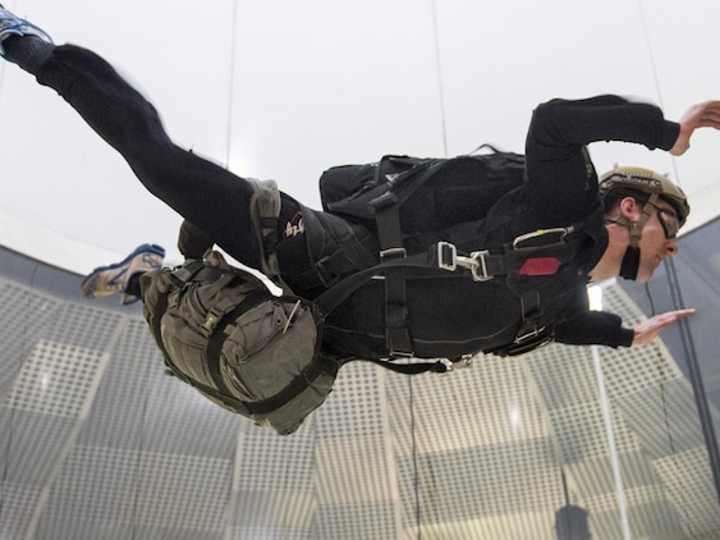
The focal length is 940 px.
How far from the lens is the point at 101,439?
12.9ft

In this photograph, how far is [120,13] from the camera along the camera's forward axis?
3.70m

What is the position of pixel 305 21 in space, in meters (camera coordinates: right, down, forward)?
(-0.23, -1.04, 3.94)

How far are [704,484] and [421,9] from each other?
2234 millimetres

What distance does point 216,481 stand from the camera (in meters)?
4.13

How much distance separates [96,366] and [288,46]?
152 centimetres

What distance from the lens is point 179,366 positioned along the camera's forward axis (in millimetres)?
1977

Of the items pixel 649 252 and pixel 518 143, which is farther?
pixel 518 143

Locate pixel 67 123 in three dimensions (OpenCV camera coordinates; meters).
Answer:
(-1.13, -0.57, 3.67)

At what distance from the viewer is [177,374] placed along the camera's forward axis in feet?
6.68

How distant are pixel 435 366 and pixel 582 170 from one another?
60cm

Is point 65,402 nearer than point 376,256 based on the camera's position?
No

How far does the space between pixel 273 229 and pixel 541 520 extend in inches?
103

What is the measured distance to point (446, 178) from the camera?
1957mm

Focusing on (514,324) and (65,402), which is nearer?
(514,324)

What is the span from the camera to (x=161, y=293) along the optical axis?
198cm

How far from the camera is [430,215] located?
6.39 ft

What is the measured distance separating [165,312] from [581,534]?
2.60 metres

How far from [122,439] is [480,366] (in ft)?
5.01

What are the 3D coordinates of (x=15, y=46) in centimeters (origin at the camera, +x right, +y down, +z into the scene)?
(-66, -43, 181)

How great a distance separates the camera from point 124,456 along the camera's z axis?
158 inches
